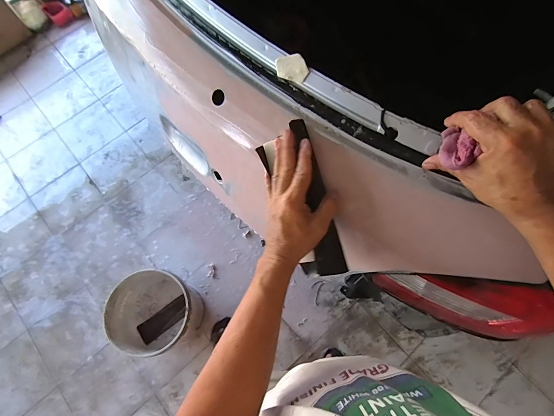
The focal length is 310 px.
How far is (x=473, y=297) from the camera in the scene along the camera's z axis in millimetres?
508

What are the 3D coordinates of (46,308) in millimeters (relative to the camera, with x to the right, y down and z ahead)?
(-1060, 459, 1427)

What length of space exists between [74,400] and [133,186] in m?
0.974

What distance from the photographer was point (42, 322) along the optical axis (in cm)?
140.2

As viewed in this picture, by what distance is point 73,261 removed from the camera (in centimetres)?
149.7

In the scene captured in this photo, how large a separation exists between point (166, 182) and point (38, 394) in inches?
42.05

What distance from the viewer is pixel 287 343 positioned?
136.7 centimetres

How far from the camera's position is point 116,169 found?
1659 mm

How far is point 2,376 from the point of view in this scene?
4.474ft

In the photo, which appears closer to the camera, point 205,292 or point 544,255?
point 544,255

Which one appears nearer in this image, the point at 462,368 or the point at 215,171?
the point at 215,171

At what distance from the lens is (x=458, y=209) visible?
0.420 metres

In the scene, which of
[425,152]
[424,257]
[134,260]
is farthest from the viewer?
[134,260]

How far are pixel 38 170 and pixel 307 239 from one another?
183.4 centimetres

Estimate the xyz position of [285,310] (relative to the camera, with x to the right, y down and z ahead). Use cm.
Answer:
(3.9, 45.9, 139.1)

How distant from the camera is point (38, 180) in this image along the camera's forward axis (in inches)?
64.89

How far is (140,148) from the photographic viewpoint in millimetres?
1676

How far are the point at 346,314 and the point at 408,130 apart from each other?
3.707 feet

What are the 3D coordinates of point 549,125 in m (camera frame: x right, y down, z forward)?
(0.283, -0.086, 0.323)

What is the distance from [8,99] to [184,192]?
4.286ft

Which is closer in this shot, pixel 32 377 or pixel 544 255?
pixel 544 255

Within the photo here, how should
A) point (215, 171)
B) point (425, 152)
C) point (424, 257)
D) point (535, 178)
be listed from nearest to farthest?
1. point (535, 178)
2. point (425, 152)
3. point (424, 257)
4. point (215, 171)

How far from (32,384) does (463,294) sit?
1.721 metres
